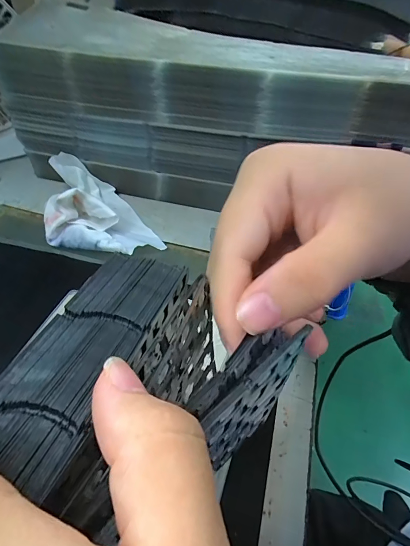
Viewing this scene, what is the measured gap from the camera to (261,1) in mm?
472

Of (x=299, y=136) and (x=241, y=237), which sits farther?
(x=299, y=136)

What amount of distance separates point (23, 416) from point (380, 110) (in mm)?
336

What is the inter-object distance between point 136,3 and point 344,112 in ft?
1.70

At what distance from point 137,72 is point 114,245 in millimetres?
165

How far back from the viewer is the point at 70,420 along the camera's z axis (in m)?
0.10

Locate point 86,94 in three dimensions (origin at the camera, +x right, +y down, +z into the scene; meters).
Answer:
(-0.118, -0.178, 0.334)

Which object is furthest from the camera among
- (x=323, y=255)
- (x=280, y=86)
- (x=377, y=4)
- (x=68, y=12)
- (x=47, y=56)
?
(x=377, y=4)

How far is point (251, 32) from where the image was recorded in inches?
20.95

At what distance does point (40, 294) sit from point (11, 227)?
0.384 ft

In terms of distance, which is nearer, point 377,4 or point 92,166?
point 92,166

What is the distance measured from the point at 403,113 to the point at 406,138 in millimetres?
26

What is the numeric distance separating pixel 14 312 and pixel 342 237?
11.32 inches

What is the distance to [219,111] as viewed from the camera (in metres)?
0.31

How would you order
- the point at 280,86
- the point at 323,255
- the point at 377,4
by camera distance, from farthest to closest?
the point at 377,4 > the point at 280,86 > the point at 323,255

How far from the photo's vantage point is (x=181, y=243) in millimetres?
368

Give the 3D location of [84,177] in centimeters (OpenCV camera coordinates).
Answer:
(-14.6, -11.7, 41.0)

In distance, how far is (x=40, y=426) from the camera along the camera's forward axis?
0.307 ft

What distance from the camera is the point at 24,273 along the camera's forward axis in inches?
12.90

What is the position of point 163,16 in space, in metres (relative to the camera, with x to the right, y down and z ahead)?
(-0.073, -0.459, 0.587)

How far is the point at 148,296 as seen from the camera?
0.13m

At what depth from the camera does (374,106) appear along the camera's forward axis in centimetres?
28.0

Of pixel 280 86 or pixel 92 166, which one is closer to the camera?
pixel 280 86
